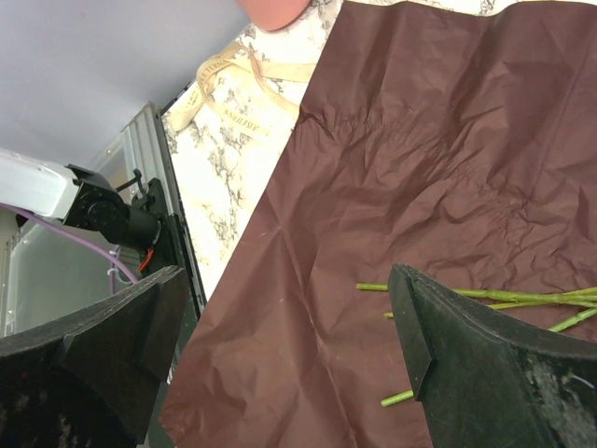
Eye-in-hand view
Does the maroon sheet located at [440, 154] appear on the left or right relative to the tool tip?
Right

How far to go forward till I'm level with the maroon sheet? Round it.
20 cm

